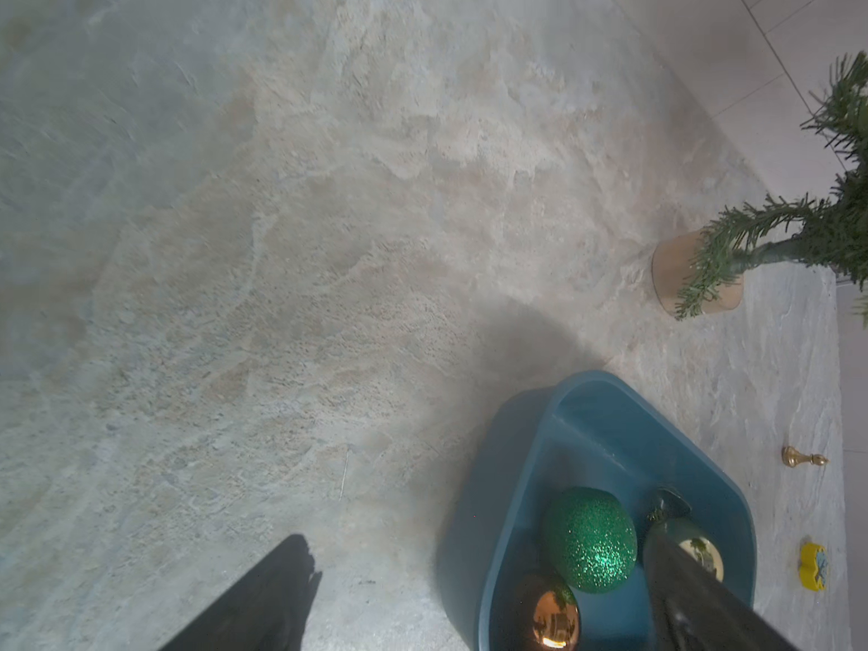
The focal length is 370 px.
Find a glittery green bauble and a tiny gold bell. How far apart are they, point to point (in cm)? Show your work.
Glittery green bauble: at (587, 529), depth ≈ 22.1 cm
Tiny gold bell: at (792, 456), depth ≈ 47.5 cm
Offset in the image plane ≈ 33.6 cm
Depth offset = 47.5 - 22.1 = 25.4 cm
Straight-line distance = sqrt(offset in the image plane^2 + depth offset^2) = sqrt(33.6^2 + 25.4^2) = 42.1 cm
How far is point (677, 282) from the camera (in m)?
0.35
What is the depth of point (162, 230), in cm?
16.5
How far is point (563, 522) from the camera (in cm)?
22.8
